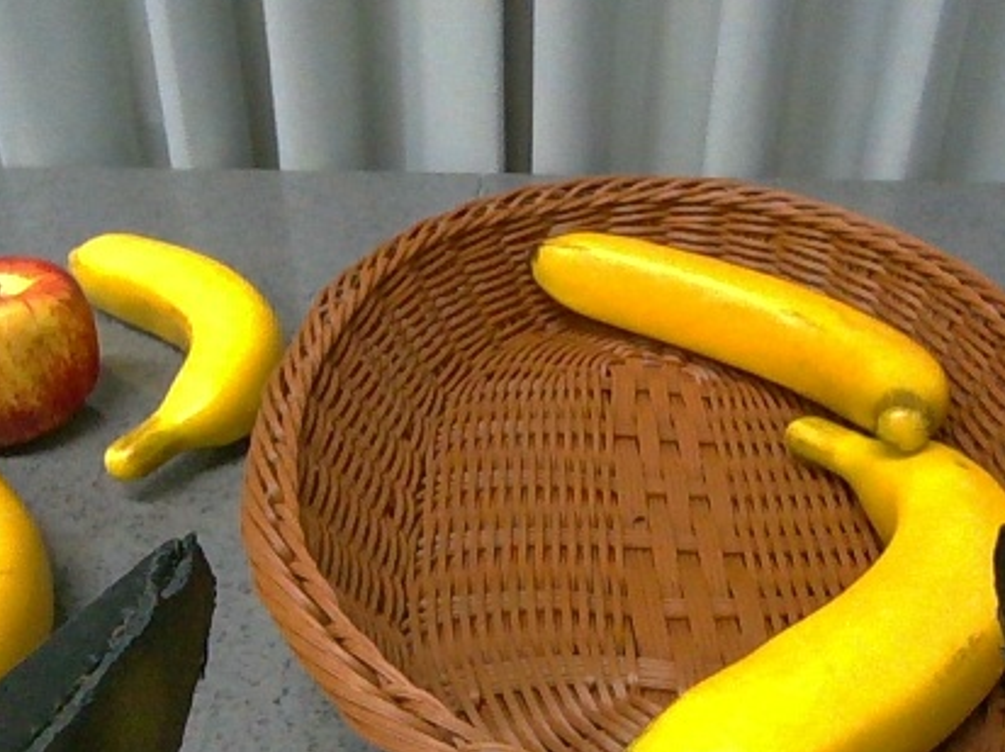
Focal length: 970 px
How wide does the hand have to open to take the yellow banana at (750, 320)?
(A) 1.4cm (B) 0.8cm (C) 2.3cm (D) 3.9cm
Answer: D
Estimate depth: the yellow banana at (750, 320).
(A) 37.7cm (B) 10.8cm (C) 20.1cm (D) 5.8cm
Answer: A
